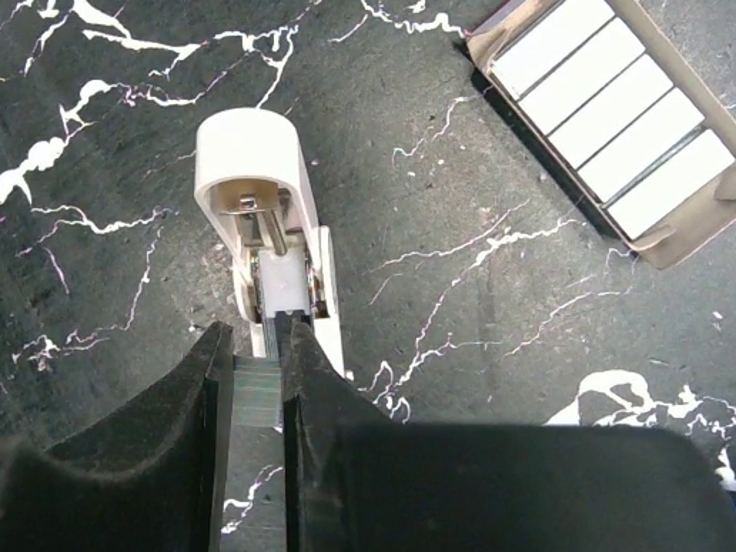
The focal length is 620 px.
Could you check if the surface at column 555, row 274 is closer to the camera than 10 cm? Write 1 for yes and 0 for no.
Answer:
0
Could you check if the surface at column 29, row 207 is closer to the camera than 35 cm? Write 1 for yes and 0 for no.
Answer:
1
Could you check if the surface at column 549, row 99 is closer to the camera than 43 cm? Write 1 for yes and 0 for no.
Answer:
1
